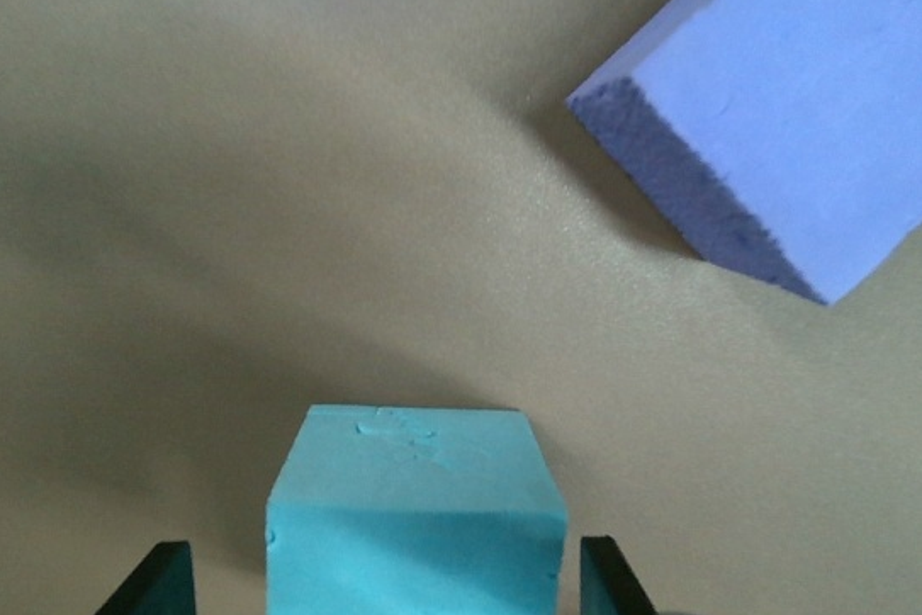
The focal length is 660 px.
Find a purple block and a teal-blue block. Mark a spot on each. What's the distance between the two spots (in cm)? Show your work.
Purple block: at (788, 109), depth ≈ 11.9 cm
Teal-blue block: at (418, 519), depth ≈ 13.1 cm
Offset across the image ≈ 10.3 cm
Depth offset = 13.1 − 11.9 = 1.2 cm
Distance = √(offset across the image² + depth offset²) = √(10.3² + 1.2²) = 10.4 cm
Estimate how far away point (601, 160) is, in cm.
17.5
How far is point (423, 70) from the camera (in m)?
0.17
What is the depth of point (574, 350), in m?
0.18
